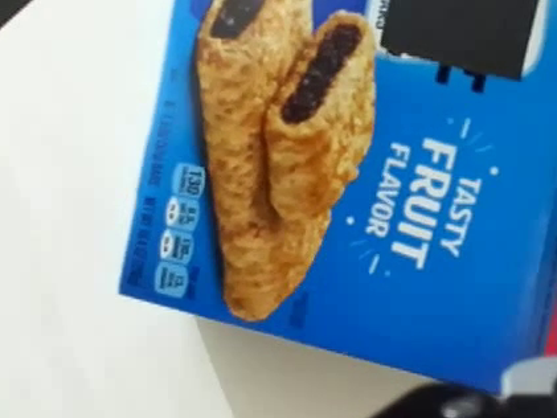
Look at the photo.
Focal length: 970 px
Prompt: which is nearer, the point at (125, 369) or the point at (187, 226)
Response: The point at (187, 226).

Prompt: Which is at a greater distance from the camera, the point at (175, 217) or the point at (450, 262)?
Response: The point at (175, 217).

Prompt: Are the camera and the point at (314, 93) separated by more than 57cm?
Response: No.

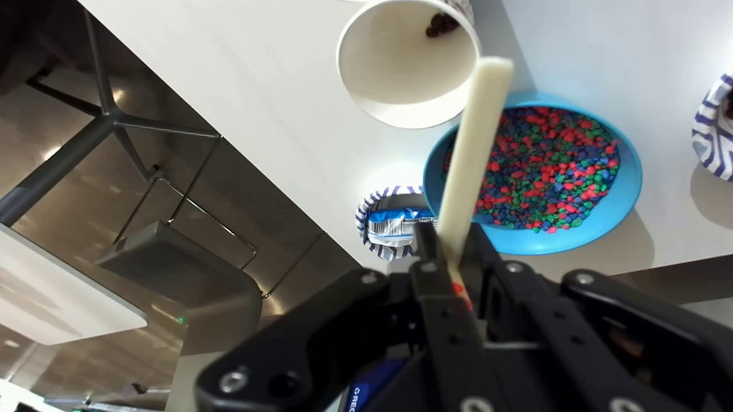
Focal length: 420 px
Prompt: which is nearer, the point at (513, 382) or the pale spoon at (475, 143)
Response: The point at (513, 382).

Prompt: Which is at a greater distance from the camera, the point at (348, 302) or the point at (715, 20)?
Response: The point at (715, 20).

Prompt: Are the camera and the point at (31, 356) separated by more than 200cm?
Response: Yes.

